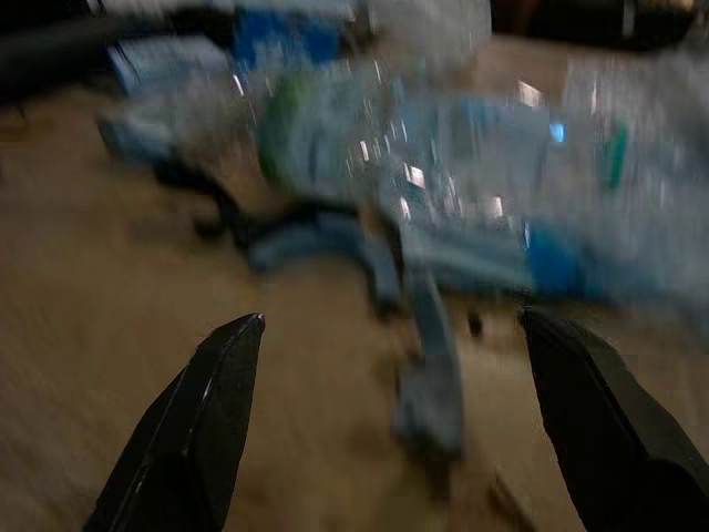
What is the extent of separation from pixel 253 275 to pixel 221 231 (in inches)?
1.45

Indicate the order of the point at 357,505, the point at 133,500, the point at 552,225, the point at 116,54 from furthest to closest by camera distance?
the point at 116,54 → the point at 552,225 → the point at 357,505 → the point at 133,500

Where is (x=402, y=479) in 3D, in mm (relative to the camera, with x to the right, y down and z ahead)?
(15, 68, 138)

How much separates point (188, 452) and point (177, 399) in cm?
1.1

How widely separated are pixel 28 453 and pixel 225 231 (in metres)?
0.121

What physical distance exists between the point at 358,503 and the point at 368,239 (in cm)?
11.1

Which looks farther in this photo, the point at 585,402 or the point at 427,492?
the point at 427,492

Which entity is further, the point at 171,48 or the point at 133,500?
the point at 171,48

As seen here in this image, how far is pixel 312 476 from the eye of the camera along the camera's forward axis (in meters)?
0.138

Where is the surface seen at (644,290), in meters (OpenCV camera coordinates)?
(0.114, 0.012, 0.175)

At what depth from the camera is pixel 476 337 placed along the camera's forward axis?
0.183 metres

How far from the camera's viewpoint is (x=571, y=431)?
83 mm

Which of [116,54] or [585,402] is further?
[116,54]

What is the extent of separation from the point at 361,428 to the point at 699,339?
0.463 feet

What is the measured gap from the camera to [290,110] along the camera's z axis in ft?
0.666

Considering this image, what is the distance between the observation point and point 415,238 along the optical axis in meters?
0.199

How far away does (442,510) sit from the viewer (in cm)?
13.2

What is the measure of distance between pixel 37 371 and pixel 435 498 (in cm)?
14.7

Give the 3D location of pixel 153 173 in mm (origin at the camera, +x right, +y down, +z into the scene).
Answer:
(-120, -52, 266)

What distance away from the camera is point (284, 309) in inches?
7.53

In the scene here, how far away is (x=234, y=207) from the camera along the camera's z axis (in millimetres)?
232

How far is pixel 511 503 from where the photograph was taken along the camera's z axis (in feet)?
0.439

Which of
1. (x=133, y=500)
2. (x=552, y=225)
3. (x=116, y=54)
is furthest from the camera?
(x=116, y=54)
